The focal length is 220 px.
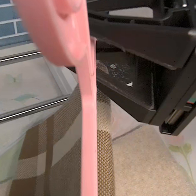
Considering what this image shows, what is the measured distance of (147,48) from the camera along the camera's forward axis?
0.388 ft

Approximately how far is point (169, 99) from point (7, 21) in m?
0.546

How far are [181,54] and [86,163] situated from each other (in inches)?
2.73

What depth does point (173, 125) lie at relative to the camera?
16.0 cm

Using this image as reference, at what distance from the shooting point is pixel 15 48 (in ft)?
1.891

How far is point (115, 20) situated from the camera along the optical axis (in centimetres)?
12.0

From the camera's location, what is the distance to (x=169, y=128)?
163mm

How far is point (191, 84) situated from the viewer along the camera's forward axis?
0.124 meters

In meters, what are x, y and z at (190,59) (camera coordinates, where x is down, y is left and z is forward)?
(-0.018, -0.046, 0.112)

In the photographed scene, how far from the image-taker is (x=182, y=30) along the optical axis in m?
0.107

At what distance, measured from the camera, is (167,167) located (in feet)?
1.314

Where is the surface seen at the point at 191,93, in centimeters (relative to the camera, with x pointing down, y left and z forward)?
(-0.2, -5.4, 12.9)

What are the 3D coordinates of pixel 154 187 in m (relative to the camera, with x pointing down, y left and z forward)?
(0.149, -0.098, 0.376)

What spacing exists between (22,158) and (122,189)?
185 millimetres

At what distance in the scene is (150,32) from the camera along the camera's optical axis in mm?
113
